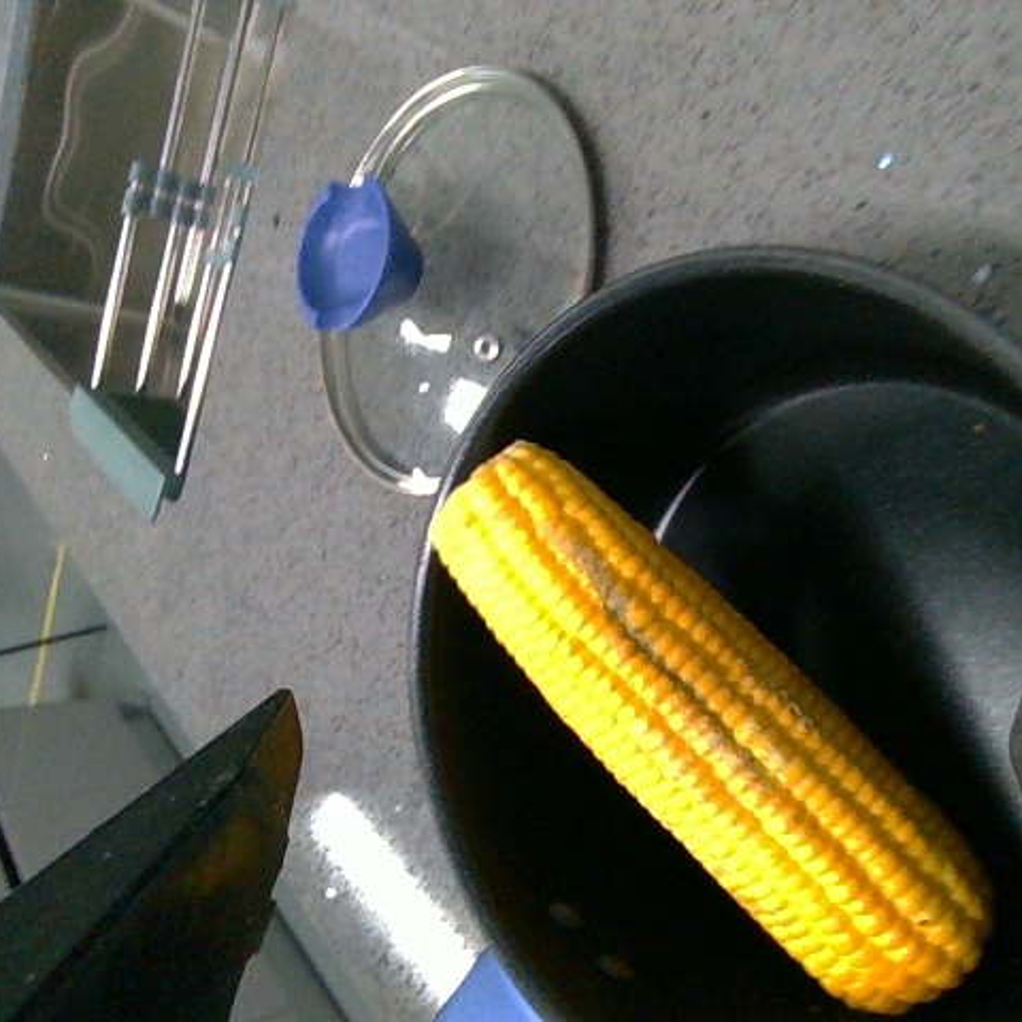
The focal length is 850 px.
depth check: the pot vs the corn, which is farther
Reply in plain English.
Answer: The farther one is the pot.
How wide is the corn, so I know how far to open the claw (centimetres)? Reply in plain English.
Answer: About 4cm across.
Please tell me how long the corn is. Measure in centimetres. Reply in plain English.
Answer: Probably 15cm.
